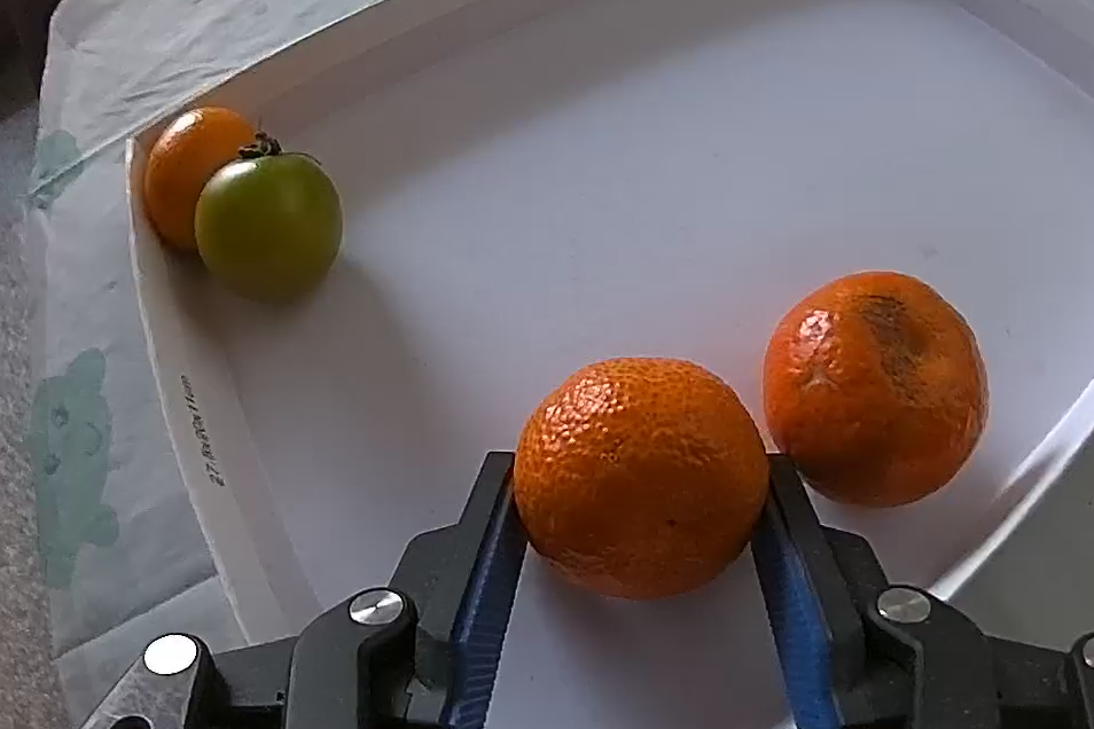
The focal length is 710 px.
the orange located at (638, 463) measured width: 4 cm.
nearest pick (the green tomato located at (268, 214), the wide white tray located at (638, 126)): The green tomato.
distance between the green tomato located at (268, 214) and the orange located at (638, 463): 10 cm.
